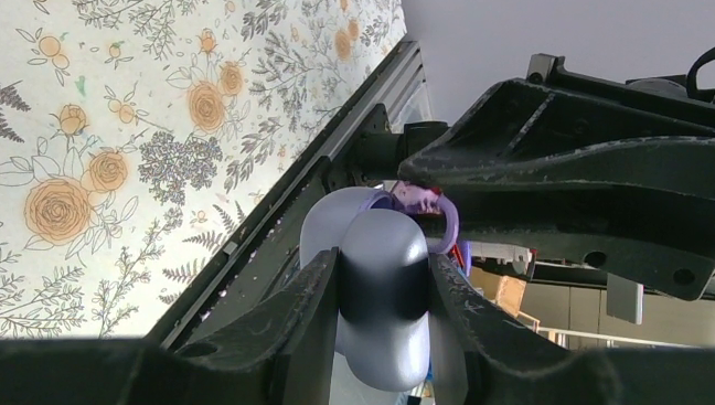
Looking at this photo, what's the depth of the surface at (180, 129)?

approximately 38.4 centimetres

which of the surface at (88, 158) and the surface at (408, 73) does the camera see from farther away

the surface at (408, 73)

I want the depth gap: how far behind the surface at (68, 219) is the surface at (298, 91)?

approximately 21.8 centimetres

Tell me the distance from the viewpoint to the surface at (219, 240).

approximately 42.5 centimetres

